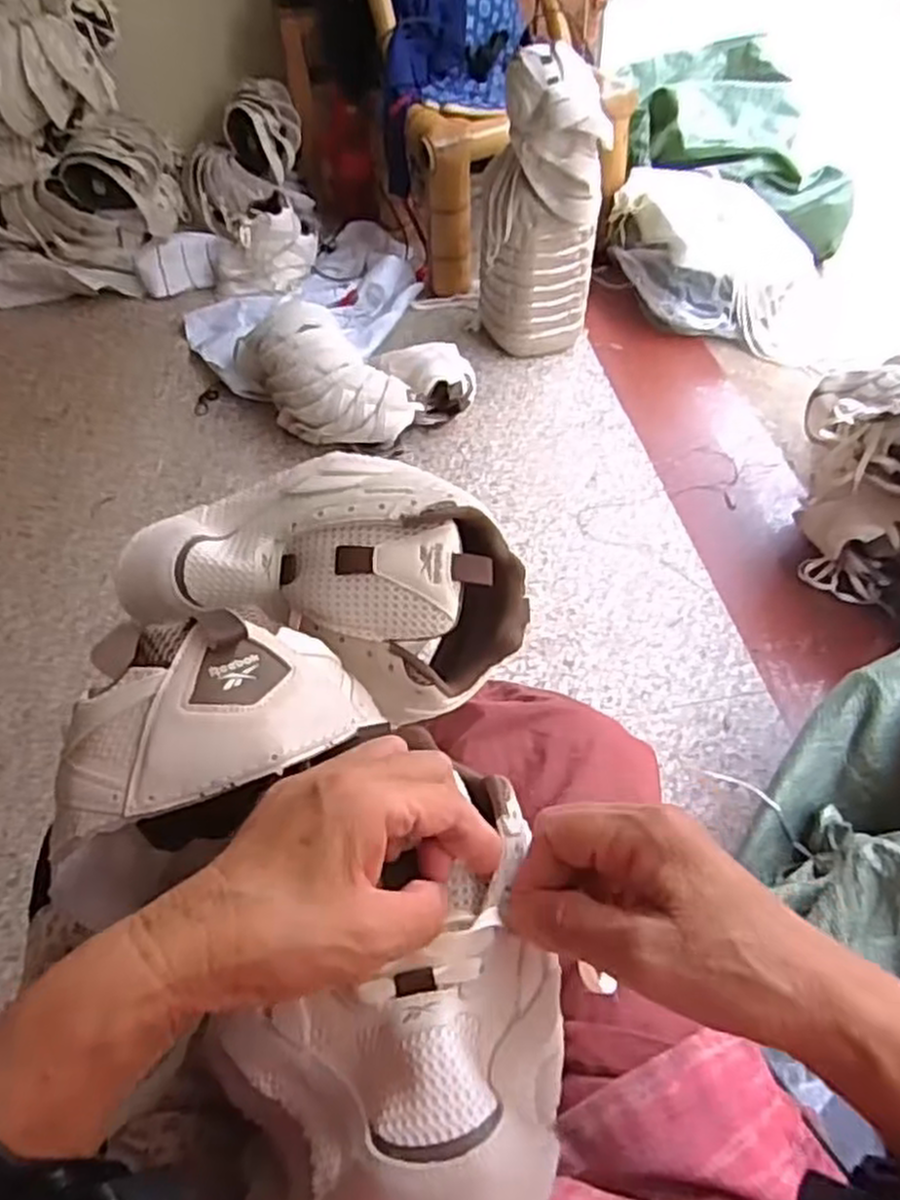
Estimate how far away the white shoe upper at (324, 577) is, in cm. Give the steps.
Opposite edges: (154, 522), (506, 660)
True size ≈ 21.0 cm
Apparent size = sqrt((506 - 154)^2 + (660 - 522)^2) = 378 px
Focal length ≈ 770 px
Depth = focal length * true size / apparent size = 770 * 21.0 / 378 = 42.8 cm
